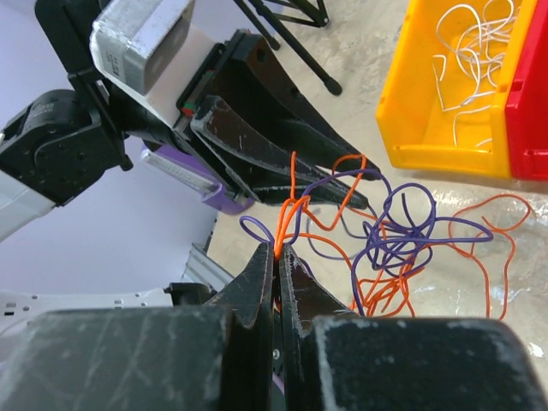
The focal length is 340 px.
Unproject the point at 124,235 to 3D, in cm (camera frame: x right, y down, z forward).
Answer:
(-31.9, 5.0, 68.4)

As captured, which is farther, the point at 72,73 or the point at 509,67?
the point at 509,67

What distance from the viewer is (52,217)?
60.6cm

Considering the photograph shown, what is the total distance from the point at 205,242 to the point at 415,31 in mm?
605

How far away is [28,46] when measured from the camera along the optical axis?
543 millimetres

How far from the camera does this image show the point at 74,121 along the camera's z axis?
231 millimetres

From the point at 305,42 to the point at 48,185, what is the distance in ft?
1.70

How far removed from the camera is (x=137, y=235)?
0.70m

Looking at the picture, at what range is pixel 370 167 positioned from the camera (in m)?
0.23

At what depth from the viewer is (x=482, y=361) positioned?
0.03 m

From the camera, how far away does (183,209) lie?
2.437 feet

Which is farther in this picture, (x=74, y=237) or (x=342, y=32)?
(x=74, y=237)

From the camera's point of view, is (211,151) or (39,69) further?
(39,69)

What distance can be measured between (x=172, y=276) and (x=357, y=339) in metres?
0.78

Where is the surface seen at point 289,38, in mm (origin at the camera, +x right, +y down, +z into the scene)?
(12, -240, 466)

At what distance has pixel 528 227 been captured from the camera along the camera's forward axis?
286 mm

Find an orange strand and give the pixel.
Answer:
(291, 205)

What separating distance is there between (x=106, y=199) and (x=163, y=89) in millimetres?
550
